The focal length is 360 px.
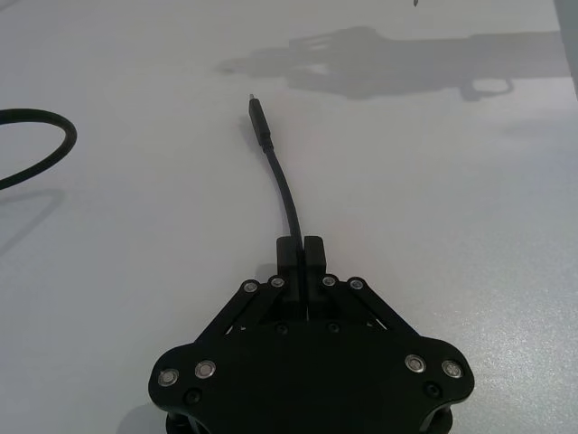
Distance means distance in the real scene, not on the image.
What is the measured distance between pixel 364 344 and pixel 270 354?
2.8 cm

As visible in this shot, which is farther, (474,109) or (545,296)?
(474,109)

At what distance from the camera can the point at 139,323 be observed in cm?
15.2

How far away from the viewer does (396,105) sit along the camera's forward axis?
8.47 inches

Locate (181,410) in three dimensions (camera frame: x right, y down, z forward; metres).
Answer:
(-0.026, 0.047, 0.087)

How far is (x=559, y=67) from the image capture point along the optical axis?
0.763ft

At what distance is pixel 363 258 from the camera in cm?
16.0

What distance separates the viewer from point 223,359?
0.325 ft

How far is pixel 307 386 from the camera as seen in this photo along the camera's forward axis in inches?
3.62

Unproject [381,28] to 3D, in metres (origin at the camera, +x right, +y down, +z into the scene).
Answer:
(0.072, -0.146, 0.271)

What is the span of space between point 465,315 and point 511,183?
0.078 metres

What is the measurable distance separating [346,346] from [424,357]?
22 mm

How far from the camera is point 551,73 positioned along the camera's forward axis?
0.752ft

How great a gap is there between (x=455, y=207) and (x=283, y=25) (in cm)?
20.1

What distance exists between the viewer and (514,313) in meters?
0.144

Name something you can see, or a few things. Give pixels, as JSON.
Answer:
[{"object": "cord", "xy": [284, 194]}, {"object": "plug", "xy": [257, 117]}]

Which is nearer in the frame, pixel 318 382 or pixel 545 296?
pixel 318 382

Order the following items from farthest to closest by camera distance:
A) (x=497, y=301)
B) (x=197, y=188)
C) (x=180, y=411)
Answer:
1. (x=197, y=188)
2. (x=497, y=301)
3. (x=180, y=411)
